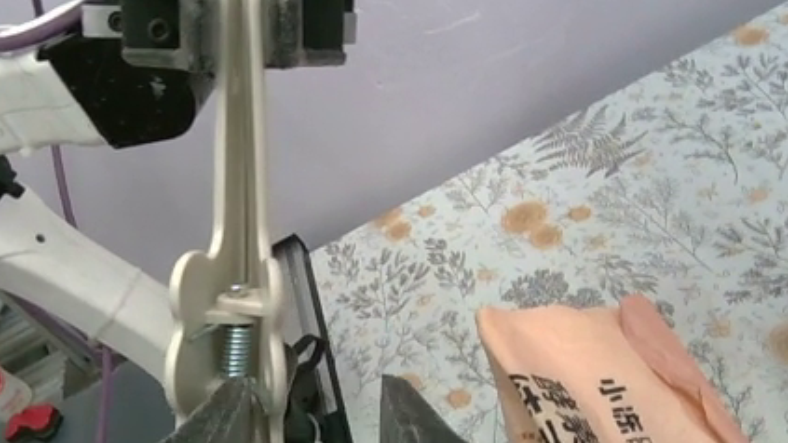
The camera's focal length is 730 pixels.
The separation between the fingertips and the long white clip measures 29 mm.
